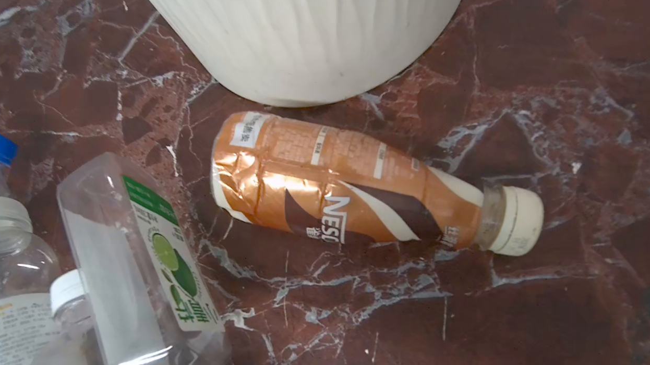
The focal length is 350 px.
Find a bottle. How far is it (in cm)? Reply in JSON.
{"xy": [304, 178], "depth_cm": 17.1}
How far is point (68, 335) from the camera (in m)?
0.18
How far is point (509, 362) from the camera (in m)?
0.18
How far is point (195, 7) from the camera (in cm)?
17.8
